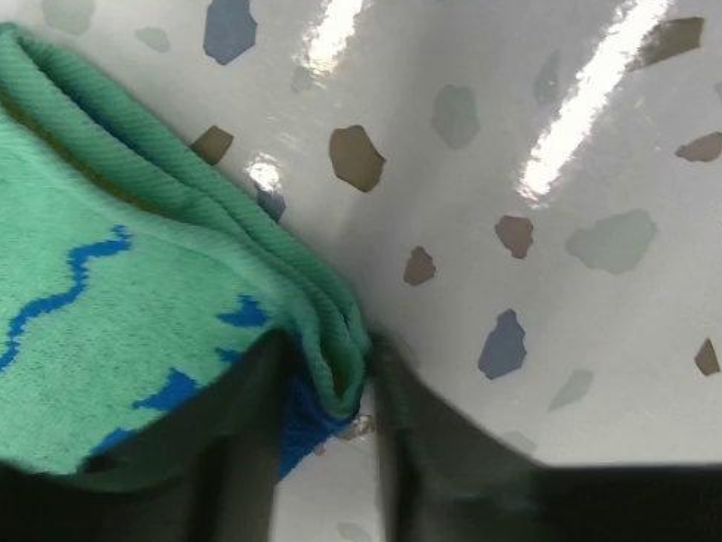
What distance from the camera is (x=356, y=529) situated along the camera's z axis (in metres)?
0.176

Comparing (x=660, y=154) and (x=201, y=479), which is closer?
(x=201, y=479)

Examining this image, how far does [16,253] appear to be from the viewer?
140mm

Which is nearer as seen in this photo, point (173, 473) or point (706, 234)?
point (173, 473)

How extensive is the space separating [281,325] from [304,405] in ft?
0.066

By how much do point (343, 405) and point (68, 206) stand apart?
0.261 ft

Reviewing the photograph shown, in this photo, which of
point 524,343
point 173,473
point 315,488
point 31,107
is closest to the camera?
point 173,473

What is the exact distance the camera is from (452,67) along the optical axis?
0.125 meters

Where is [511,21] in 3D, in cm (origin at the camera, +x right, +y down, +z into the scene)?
(3.2, -5.3, 12.0)

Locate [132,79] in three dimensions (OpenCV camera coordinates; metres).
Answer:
(-0.055, -0.046, 0.136)

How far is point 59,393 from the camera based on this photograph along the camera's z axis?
154mm

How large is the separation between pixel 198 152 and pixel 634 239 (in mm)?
106

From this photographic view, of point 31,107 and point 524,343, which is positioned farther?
point 524,343

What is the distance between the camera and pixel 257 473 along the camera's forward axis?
10.1cm

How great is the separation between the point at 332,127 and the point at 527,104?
0.145 ft

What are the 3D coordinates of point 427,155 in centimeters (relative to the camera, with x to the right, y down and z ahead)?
(1.5, -2.7, 13.3)

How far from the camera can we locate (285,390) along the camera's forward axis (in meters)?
0.137

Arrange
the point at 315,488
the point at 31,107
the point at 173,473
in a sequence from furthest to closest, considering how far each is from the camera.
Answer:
the point at 315,488 > the point at 31,107 > the point at 173,473

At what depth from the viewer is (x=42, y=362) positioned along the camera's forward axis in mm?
151

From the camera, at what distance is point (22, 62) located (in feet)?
0.396

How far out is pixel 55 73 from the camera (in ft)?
0.423

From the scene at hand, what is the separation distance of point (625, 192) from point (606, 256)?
0.016 metres

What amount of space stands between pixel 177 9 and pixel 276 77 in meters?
0.027
